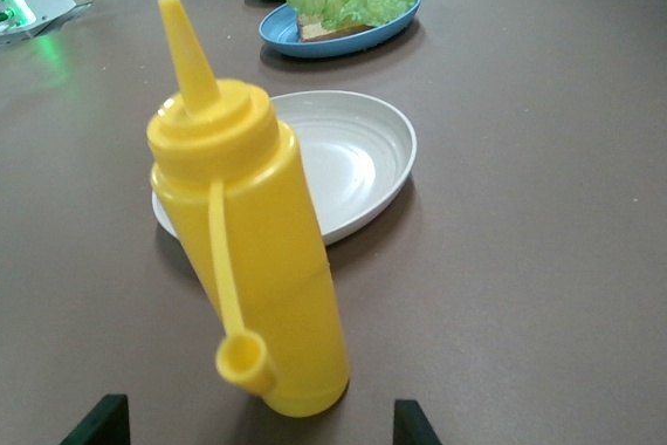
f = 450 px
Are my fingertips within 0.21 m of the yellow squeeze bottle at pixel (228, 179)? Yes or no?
yes
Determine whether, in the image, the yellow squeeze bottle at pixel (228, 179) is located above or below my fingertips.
above
